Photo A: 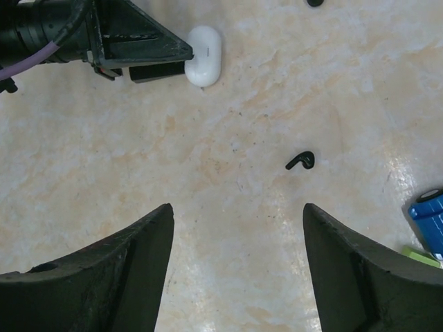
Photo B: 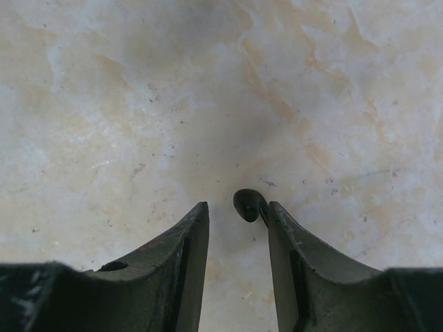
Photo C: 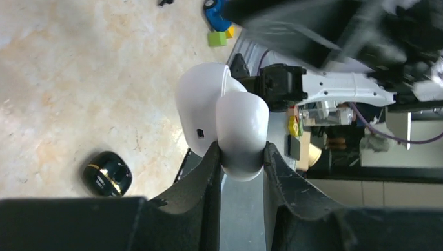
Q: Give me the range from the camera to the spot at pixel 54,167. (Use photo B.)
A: Approx. 15.7 centimeters
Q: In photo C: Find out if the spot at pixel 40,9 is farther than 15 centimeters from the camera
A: Yes
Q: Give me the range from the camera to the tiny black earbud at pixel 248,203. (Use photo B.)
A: Approx. 16.3 centimeters
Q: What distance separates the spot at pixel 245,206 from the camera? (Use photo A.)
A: Approx. 33.0 centimeters
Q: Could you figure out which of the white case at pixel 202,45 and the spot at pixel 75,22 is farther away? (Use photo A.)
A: The white case at pixel 202,45
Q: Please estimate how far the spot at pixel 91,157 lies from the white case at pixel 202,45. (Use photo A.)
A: Approx. 20.9 centimeters
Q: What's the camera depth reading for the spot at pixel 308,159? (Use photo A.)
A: Approx. 29.6 centimeters
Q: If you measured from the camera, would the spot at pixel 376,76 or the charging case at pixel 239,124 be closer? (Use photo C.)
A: The charging case at pixel 239,124
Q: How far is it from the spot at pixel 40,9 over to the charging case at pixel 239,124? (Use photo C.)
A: Approx. 24.9 centimeters
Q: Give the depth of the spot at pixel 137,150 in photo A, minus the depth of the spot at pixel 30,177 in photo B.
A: 22.5 centimeters
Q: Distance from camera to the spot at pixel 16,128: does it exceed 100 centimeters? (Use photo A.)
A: No
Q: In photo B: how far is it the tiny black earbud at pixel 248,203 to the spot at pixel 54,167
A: Approx. 10.0 centimeters
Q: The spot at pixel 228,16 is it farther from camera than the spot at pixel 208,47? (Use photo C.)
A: No
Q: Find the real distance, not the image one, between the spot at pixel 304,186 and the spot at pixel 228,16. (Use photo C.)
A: Approx. 16.2 centimeters
